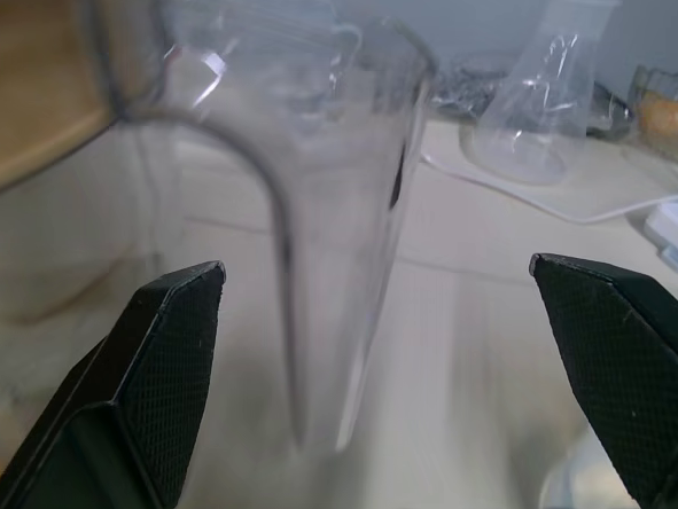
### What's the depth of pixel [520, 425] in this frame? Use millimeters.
Approximately 219 millimeters.

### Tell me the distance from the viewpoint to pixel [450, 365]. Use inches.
Somewhere near 9.5 inches.

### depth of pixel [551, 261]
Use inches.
The depth is 3.8 inches.

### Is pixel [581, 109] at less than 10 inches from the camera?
no

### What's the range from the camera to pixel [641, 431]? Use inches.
Its depth is about 2.7 inches.

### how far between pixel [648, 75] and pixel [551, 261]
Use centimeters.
approx 61.7 centimeters

